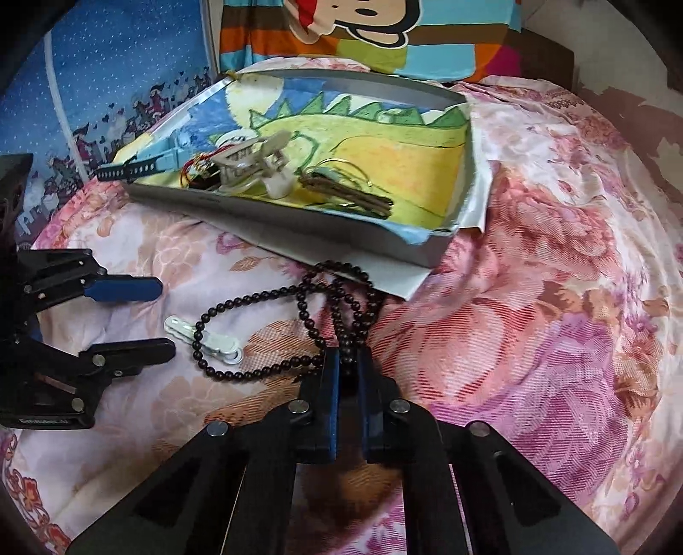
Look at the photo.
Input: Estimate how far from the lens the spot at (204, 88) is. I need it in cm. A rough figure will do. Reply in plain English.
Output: Close to 85cm.
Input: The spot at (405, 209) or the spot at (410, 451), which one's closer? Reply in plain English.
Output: Going with the spot at (410, 451).
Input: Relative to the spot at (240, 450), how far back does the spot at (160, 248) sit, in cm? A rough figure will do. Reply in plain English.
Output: Looks like 10cm.
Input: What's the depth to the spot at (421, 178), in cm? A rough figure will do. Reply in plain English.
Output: That's 19cm.
